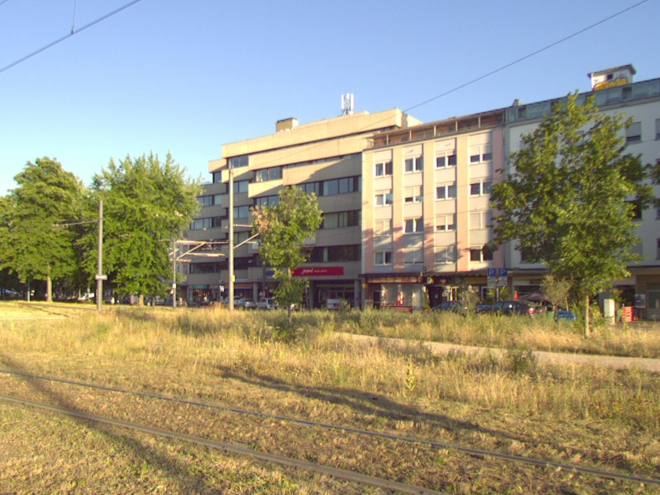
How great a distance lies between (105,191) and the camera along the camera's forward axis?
194ft

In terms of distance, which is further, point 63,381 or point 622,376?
point 622,376

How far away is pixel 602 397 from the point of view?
31.1 feet

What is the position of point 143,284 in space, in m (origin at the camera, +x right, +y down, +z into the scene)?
(-19.23, 3.61, 59.28)

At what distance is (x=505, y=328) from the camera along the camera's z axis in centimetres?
2167

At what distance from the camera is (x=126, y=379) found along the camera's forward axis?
10180 mm

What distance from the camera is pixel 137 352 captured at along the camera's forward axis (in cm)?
1543

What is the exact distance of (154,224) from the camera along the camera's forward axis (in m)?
57.9

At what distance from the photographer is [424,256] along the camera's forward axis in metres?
58.5

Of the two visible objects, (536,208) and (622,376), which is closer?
(622,376)

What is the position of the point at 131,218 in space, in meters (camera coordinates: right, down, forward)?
(-19.36, -2.85, 55.98)

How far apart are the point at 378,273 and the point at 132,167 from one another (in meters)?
28.0

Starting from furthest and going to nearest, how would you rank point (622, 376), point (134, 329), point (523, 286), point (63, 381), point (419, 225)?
point (419, 225) → point (523, 286) → point (134, 329) → point (622, 376) → point (63, 381)

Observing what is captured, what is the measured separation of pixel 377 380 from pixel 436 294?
4974 centimetres

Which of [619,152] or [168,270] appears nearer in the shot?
[619,152]

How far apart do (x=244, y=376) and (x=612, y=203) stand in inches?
481

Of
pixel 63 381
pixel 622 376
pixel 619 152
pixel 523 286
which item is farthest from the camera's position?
pixel 523 286

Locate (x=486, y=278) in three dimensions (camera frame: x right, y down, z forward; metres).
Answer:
(11.23, 2.21, 44.98)

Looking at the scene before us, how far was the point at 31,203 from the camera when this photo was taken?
60.4m

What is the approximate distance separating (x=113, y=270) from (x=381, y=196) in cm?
2818

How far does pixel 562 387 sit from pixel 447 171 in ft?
163

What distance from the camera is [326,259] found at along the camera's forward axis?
72.2 m

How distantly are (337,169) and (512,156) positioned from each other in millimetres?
28258
